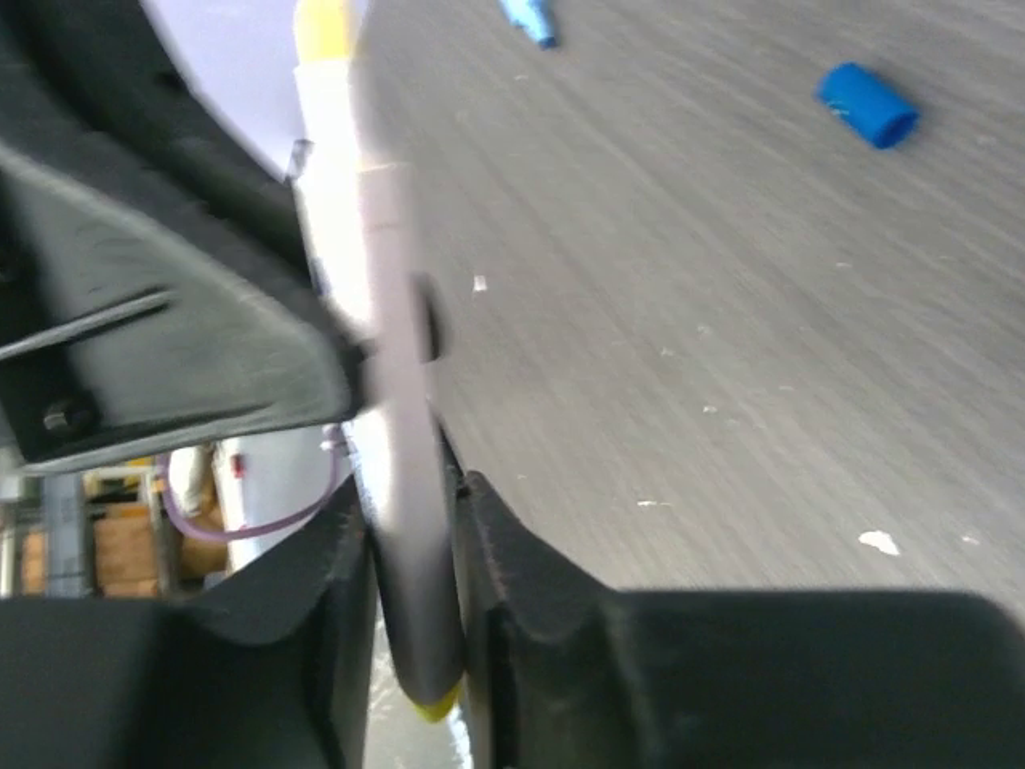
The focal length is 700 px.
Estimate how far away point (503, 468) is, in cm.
43.1
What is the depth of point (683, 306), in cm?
30.8
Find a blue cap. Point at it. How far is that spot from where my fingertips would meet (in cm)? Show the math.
Where the fingertips would meet: at (416, 477), depth ≈ 14.9 cm
Blue cap: at (856, 95), depth ≈ 22.7 cm
Ahead = object depth - fingertip depth = 22.7 - 14.9 = 7.8 cm
Right of the fingertips ≈ 14.4 cm
Down from the fingertips ≈ -11.7 cm
Straight-line distance = sqrt(ahead^2 + right^2 + down^2) = sqrt(7.8^2 + 14.4^2 + (-11.7)^2) = 20.1 cm
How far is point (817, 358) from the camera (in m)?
0.254
